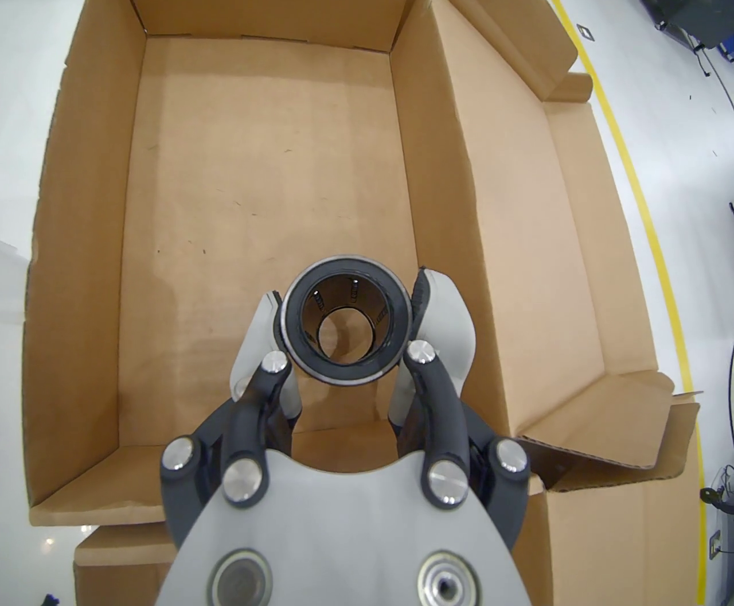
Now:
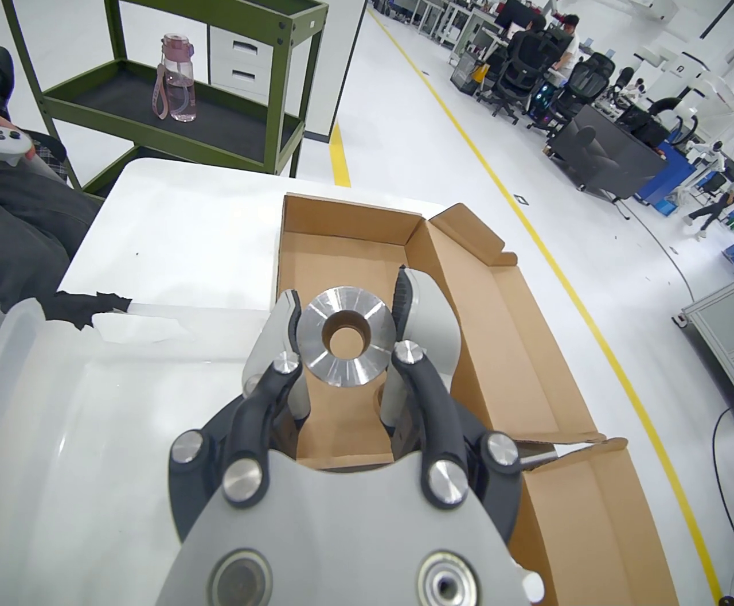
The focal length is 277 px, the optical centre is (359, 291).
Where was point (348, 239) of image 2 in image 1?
[276, 43]
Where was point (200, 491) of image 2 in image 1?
on the gripper
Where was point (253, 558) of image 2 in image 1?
on the gripper
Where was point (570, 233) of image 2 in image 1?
[640, 85]
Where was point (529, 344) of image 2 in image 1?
[588, 237]
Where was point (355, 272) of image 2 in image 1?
[287, 107]
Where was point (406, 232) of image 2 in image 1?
[389, 18]
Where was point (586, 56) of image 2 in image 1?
out of view
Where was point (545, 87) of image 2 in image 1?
out of view
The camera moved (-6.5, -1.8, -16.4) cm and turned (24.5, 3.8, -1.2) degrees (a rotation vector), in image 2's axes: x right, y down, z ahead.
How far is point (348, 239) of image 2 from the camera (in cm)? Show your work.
Same point in image 1: (276, 43)
Lens distortion: too large to triangulate
Estimated depth ≈ 44.9 cm
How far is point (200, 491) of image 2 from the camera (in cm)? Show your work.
Same point in image 1: it moves with the camera, so can't triangulate
Estimated depth ≈ 6.2 cm
